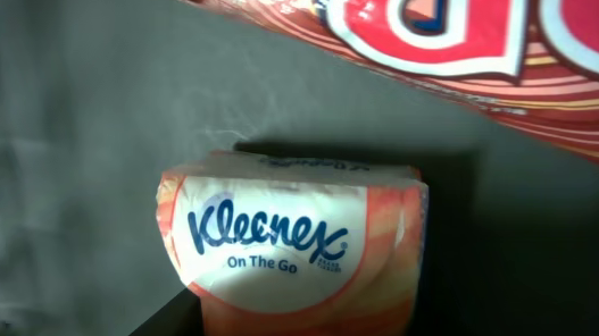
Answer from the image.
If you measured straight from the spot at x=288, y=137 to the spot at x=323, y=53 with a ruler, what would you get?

2.2 cm

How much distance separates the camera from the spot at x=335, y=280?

6.8 cm

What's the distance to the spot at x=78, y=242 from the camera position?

12.7 cm

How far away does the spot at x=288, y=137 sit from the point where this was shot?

9.4 cm

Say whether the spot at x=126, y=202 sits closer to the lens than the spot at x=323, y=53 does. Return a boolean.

false

